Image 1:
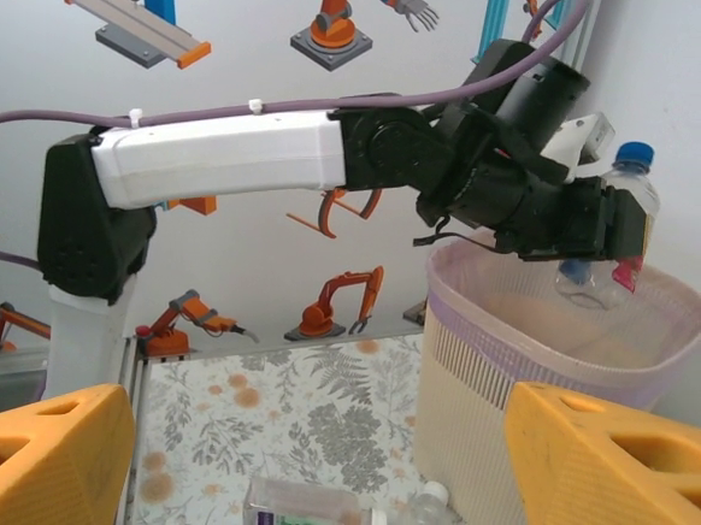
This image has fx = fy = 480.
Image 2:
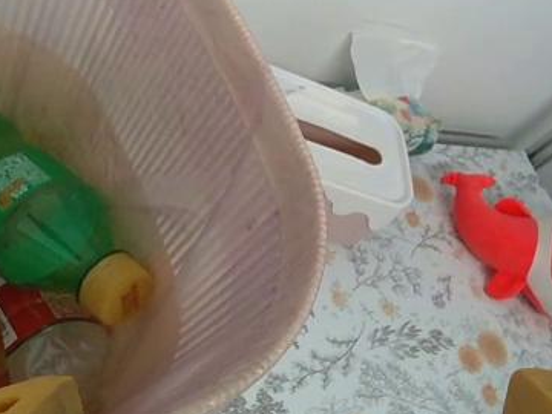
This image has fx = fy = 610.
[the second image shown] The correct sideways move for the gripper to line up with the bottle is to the left.
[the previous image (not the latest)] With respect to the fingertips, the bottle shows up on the right side of the frame.
